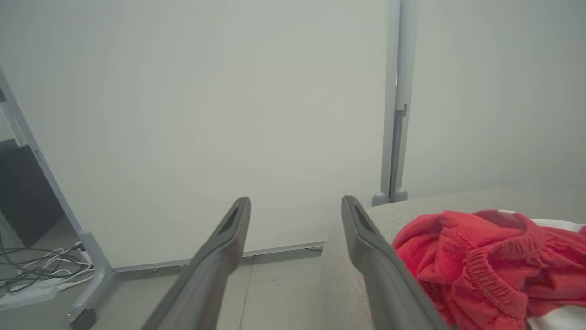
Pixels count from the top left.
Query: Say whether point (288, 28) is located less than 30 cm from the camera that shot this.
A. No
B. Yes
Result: A.
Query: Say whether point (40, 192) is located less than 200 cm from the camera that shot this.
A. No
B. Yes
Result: B.
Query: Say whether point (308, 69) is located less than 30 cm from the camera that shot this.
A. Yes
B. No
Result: B.
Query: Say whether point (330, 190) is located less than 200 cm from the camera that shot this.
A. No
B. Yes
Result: B.
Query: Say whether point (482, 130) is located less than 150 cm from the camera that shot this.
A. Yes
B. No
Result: A.
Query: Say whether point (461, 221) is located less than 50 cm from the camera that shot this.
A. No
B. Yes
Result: B.
